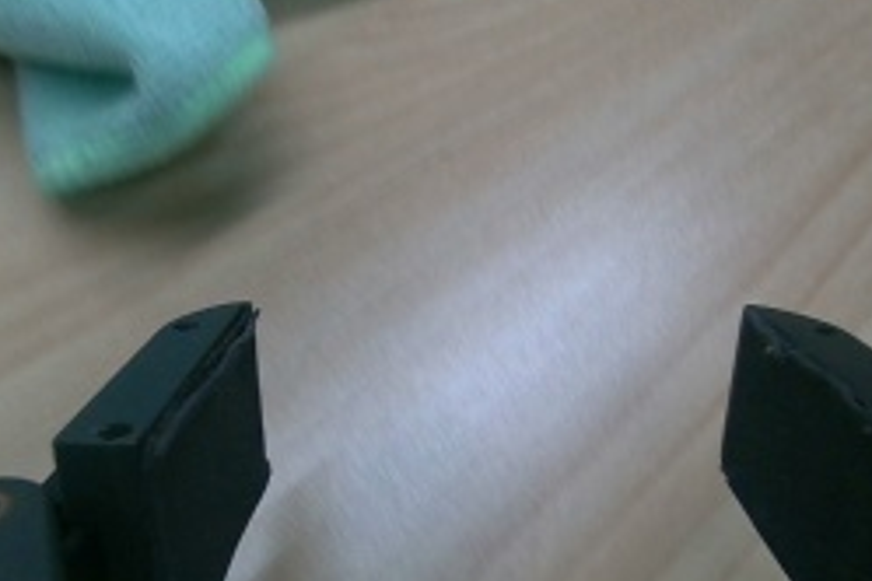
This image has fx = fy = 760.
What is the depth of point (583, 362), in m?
0.144
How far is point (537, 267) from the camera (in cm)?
15.2
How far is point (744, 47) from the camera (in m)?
0.183
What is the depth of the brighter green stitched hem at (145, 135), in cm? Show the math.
True size ~ 5.0 cm
Edges: (47, 192), (269, 65)
Size in the image = sqrt((269 - 47)**2 + (192 - 65)**2) = 256 px
Depth = focal length * true size / size in the image = 760 * 5.0 / 256 = 14.8 cm
